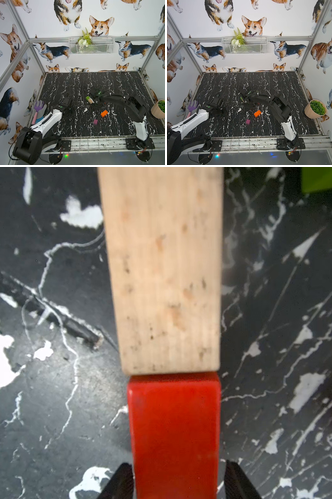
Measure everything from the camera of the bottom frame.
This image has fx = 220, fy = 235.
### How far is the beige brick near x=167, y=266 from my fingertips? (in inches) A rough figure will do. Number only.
3

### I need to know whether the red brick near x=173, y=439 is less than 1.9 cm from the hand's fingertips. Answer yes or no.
No.

